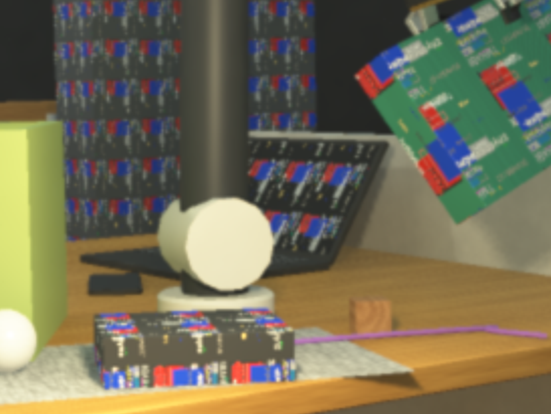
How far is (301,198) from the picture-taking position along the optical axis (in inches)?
79.38

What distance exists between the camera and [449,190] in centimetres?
150.9

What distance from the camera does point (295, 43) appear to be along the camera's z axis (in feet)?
9.556

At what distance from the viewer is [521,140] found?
1.543m

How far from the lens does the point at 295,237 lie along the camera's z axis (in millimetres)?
1979

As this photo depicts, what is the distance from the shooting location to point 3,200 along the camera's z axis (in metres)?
1.287

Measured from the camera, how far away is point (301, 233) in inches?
77.76
